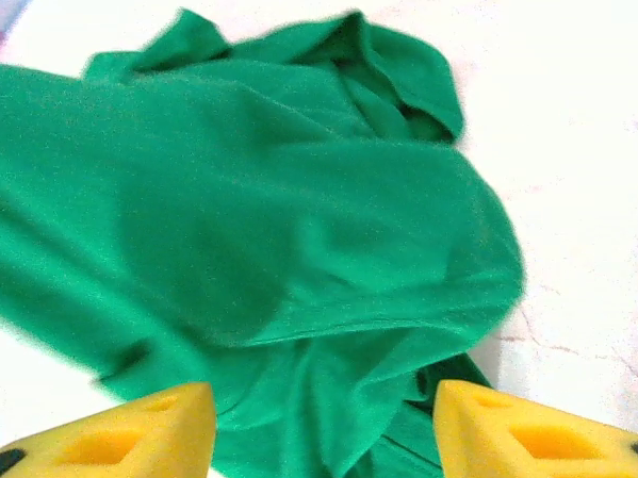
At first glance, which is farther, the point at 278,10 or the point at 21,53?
the point at 21,53

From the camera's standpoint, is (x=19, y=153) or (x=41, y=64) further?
(x=41, y=64)

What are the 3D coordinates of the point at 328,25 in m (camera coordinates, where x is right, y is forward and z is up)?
(0.006, 0.267, 0.136)

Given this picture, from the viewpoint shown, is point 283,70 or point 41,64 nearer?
point 283,70

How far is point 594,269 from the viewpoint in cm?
20.0

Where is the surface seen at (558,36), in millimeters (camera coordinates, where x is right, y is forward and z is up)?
(142, 248, 120)

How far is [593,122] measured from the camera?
224mm

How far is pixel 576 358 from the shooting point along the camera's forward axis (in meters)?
0.190

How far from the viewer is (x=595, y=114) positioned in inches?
8.85

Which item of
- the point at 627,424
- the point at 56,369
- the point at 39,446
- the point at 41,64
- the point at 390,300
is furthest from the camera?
the point at 41,64

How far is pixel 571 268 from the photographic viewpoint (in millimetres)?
203

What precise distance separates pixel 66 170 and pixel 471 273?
103 millimetres

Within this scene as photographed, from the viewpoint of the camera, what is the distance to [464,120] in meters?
0.246

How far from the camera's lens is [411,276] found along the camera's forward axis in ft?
0.375

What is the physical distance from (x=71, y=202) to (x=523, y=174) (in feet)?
0.714

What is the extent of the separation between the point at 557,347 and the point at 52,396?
0.329 m

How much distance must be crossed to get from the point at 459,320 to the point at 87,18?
1.739ft

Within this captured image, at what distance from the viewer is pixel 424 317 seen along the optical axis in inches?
4.77

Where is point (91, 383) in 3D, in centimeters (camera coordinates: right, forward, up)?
(-16.0, 28.8, -10.2)

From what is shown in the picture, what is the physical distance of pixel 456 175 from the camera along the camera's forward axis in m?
0.124

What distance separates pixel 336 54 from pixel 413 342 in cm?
21.9

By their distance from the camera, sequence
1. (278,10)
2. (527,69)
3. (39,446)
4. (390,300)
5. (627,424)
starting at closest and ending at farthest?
(39,446)
(390,300)
(627,424)
(527,69)
(278,10)

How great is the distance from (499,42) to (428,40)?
4.5 centimetres
